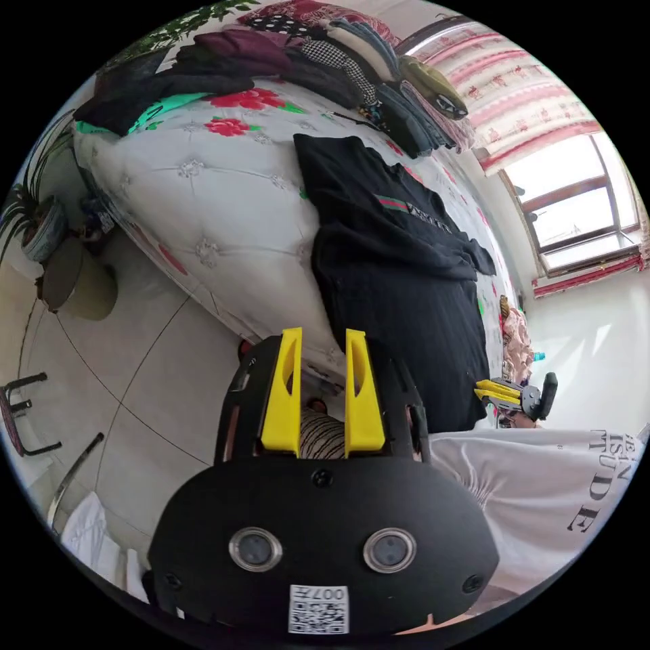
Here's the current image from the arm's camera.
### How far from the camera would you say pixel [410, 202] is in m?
0.343

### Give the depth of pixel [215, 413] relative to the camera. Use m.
0.743

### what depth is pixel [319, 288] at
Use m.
0.192

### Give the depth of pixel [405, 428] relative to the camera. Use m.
0.065

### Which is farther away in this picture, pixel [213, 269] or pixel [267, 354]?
pixel [213, 269]

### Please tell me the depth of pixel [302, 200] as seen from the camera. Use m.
0.206

